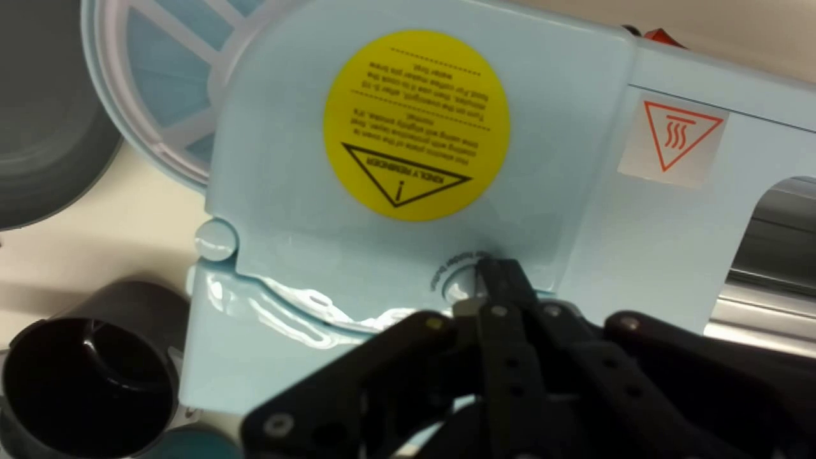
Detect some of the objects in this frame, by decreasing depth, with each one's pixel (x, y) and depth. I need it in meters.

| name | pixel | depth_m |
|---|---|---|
| black mug | [98, 378] | 0.395 |
| dark gray bowl | [57, 138] | 0.352 |
| light blue breakfast machine | [366, 154] | 0.160 |

